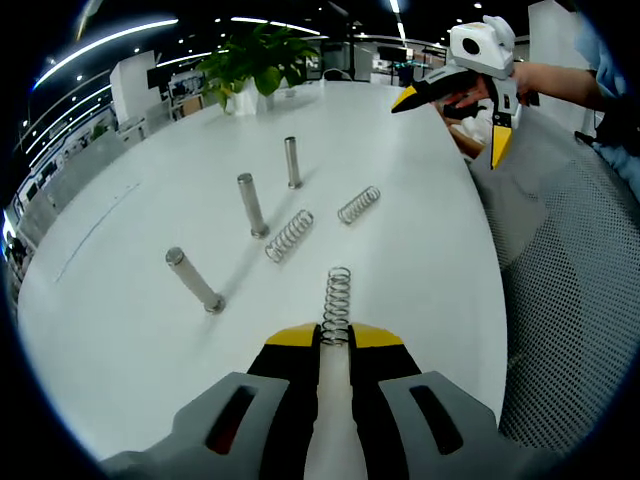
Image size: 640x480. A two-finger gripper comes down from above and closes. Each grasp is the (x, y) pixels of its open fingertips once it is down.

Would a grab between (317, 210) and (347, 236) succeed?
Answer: No

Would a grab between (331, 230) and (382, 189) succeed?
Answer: Yes

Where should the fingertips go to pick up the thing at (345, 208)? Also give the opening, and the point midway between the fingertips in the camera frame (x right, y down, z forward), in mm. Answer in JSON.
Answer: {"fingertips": [[346, 199], [374, 214]], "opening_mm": 34, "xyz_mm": [31, -26, 204]}

